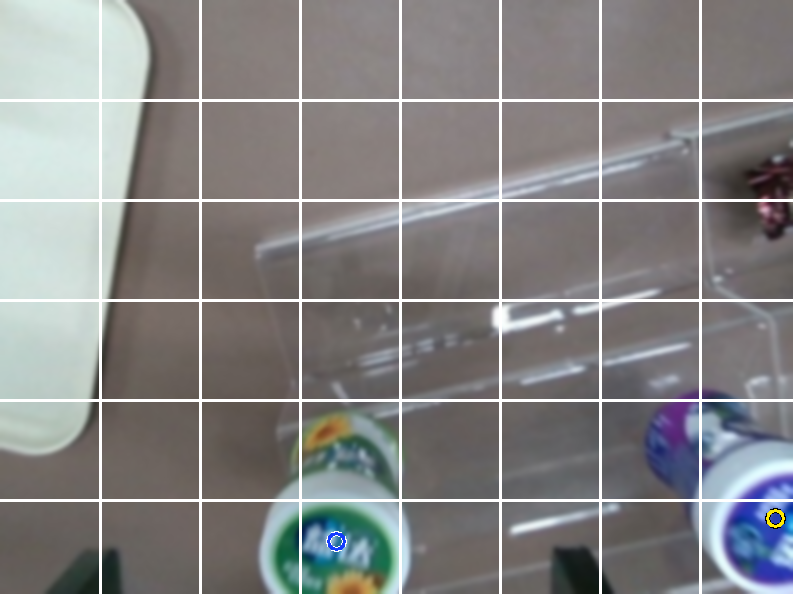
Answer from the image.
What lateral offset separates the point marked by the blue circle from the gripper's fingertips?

1.0 cm to the left

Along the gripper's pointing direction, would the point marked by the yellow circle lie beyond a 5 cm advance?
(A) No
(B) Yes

B

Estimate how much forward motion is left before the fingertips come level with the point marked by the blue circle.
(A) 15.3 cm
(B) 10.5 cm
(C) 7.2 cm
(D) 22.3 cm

B

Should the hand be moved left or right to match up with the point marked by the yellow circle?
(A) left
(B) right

B

